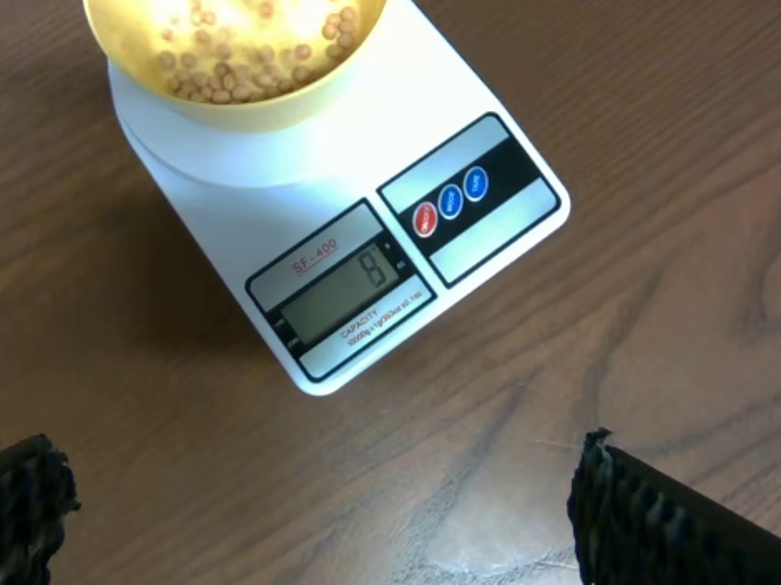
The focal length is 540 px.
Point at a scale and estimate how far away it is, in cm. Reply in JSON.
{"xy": [359, 211], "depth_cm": 24.3}
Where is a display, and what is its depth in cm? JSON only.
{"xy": [363, 278], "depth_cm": 24.0}
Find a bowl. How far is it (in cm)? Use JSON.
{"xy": [115, 19], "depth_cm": 20.7}
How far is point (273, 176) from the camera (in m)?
0.237
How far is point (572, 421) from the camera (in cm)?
24.1
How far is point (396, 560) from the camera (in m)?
0.233
